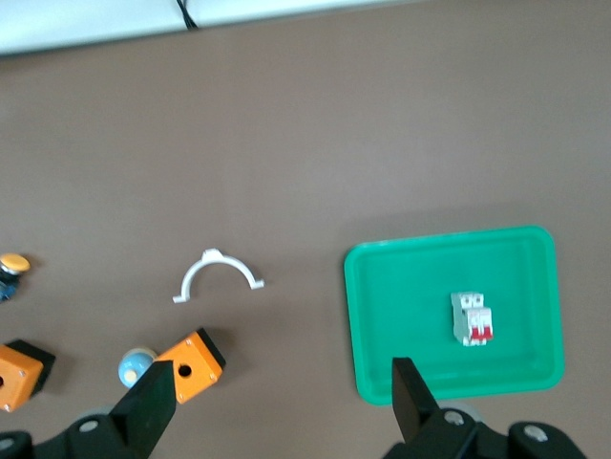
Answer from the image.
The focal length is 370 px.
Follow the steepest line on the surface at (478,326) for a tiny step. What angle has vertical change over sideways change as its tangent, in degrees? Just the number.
8
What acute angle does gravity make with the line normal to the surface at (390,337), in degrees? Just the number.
0
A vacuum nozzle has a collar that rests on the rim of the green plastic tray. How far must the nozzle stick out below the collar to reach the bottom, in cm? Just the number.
2.5
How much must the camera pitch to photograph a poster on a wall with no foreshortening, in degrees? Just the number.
87
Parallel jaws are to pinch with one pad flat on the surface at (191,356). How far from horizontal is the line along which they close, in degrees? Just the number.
87
